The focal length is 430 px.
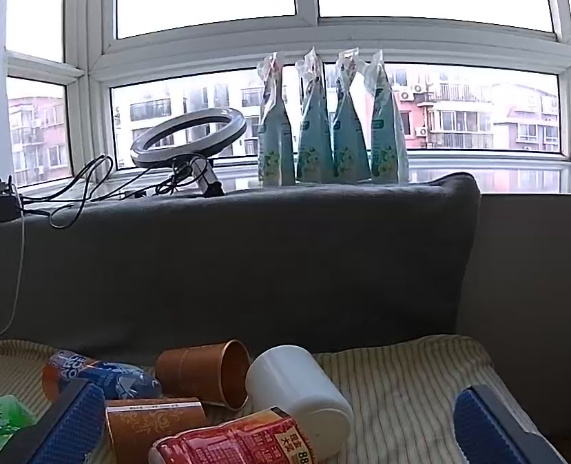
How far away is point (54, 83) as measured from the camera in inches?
43.22

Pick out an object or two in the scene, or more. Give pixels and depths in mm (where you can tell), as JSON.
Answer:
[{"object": "blue-orange cup", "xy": [98, 374]}, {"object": "white cup", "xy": [302, 398], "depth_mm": 305}, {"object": "grey padded backrest", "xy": [205, 264], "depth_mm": 535}, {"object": "ring light", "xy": [188, 140]}, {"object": "green cup", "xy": [2, 422], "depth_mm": 280}]

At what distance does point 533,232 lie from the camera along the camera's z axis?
512 millimetres

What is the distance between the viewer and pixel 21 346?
0.531 metres

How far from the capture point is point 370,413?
0.373m

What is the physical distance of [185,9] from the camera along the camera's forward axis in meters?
1.200

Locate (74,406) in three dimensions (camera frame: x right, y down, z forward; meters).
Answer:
(-0.052, 0.042, 0.088)

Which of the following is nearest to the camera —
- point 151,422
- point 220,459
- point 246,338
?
point 220,459

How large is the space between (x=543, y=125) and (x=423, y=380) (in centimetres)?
122.9

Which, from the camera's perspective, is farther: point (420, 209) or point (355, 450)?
point (420, 209)

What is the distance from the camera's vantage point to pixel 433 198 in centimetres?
50.7

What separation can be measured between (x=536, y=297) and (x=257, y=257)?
40.1 cm

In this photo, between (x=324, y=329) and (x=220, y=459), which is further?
(x=324, y=329)

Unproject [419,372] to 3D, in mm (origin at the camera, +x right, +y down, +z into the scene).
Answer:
(146, 150, 426)

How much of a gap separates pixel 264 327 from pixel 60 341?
1.006ft

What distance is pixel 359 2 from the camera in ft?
3.928

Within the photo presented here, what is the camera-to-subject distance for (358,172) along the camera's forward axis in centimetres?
69.3

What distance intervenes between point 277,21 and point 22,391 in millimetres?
1168
